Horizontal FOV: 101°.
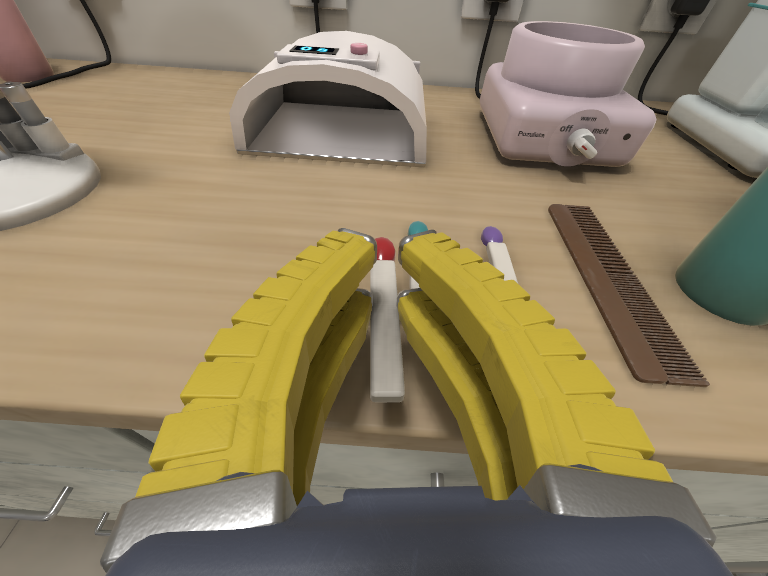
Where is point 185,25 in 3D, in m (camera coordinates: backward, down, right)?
(-0.491, -0.409, -0.309)

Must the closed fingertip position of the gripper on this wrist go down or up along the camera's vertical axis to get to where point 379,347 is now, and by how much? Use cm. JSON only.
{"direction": "down", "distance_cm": 3.1}

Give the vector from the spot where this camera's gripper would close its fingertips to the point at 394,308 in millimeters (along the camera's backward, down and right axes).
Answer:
(-8, 15, 4)

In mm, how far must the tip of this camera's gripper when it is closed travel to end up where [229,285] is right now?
122

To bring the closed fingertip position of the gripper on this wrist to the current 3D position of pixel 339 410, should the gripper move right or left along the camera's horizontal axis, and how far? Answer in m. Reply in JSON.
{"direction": "left", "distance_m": 0.023}

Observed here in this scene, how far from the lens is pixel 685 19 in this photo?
43.2 cm

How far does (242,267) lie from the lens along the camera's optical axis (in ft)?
0.731

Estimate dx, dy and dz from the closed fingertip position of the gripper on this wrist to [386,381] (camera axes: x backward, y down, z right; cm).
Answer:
(1.8, 4.3, 0.0)

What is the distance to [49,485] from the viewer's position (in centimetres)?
38.9

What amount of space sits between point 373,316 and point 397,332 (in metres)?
0.014

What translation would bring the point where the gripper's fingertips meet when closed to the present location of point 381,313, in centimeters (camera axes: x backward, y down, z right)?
(-0.5, 1.7, -0.2)

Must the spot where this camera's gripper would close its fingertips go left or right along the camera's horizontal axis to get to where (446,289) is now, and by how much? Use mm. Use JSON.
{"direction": "right", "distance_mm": 21}

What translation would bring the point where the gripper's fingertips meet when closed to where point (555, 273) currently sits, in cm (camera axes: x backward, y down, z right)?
(-8.7, -0.6, 12.6)

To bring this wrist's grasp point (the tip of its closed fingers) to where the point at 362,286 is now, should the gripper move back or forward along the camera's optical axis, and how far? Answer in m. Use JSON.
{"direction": "forward", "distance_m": 0.069}

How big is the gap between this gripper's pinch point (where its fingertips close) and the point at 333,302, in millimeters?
46

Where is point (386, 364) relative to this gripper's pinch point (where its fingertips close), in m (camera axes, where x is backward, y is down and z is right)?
(0.013, 0.037, 0.000)

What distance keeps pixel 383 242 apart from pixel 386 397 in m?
0.094

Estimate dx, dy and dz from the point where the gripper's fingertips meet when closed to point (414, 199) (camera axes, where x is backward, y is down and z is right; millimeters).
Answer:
(-145, -77, 27)

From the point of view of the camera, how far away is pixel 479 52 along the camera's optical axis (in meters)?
0.496
